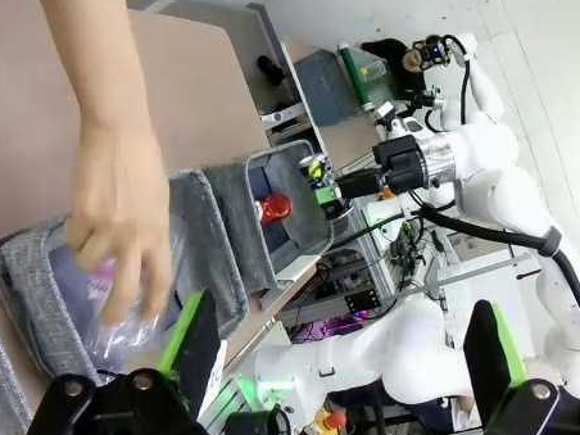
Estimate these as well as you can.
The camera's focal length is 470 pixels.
Give me the range from the camera to the red can at (272, 211). Measure in mm. Format: JSON
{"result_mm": 876}

Range to pixel (474, 180)? Measure in mm. Format: JSON
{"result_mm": 717}

What depth does the camera see pixel (317, 308) at? Measure in mm. Format: JSON
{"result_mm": 2228}

